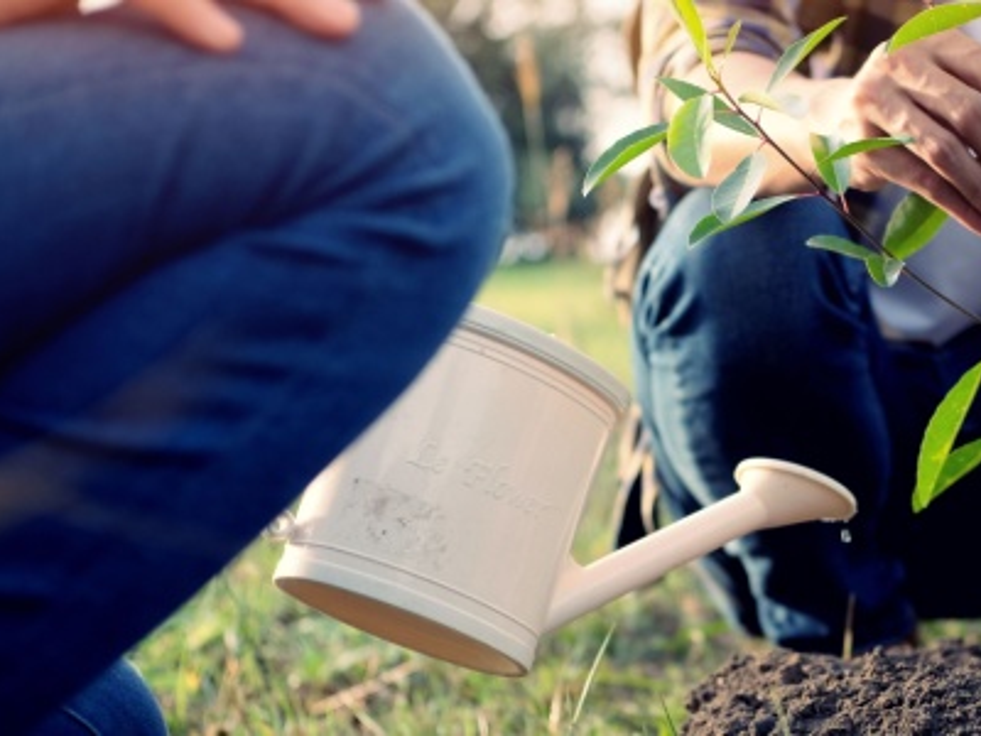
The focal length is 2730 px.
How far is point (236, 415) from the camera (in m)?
1.207
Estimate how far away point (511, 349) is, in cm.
151.7
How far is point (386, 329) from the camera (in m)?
1.242
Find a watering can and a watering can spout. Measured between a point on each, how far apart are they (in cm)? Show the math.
Watering can: at (501, 504), depth ≈ 152.0 cm
Watering can spout: at (705, 533), depth ≈ 153.9 cm
Gap in the image plane ≈ 11.4 cm
Depth gap = 153.9 − 152.0 = 1.9 cm
Distance = √(gap in the image plane² + depth gap²) = √(11.4² + 1.9²) = 11.6 cm
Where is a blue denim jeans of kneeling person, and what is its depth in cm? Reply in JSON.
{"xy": [876, 398], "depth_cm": 186.6}
